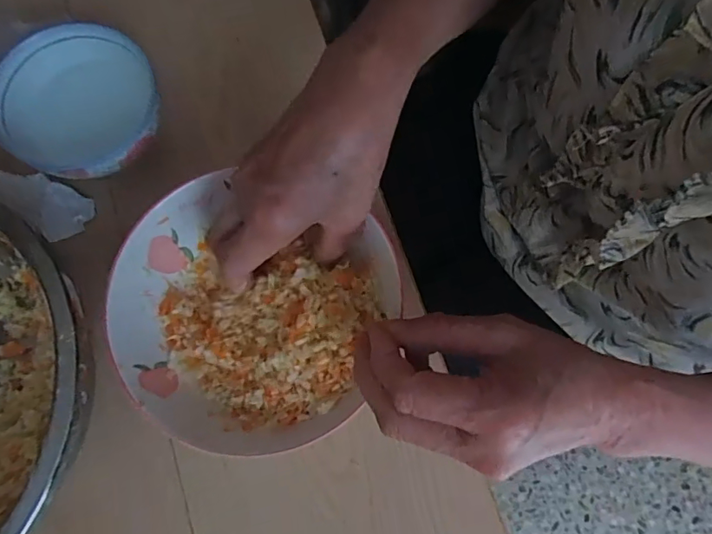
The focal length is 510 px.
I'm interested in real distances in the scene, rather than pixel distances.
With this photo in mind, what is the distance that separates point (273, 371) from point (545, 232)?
8.42 inches

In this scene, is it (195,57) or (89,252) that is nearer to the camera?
(89,252)

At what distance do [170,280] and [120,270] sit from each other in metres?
0.039

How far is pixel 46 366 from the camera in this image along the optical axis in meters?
0.333

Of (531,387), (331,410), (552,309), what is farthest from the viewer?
(552,309)

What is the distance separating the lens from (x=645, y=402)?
25.7 cm

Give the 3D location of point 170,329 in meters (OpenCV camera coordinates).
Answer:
(-0.123, 0.042, 0.343)

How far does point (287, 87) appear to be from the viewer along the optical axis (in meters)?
0.420

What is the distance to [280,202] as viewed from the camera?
0.263 m

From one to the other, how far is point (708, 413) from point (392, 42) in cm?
25.9

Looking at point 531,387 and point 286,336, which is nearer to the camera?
point 531,387

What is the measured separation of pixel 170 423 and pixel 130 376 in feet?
0.124

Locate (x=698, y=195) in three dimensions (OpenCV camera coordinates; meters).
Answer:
(0.153, -0.032, 0.221)

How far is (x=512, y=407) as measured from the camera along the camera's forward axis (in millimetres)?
230

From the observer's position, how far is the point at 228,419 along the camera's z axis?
32.0 cm

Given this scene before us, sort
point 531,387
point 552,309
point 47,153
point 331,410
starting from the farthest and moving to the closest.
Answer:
point 552,309 > point 47,153 > point 331,410 > point 531,387

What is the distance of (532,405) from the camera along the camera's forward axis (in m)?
0.233

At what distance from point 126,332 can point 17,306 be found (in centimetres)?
10.5

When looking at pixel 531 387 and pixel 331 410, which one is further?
pixel 331 410

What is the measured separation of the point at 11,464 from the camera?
0.298m

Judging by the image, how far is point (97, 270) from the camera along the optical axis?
1.258 ft

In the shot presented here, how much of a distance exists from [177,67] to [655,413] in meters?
0.419

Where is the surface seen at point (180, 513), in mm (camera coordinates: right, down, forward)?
(-122, 173, 360)
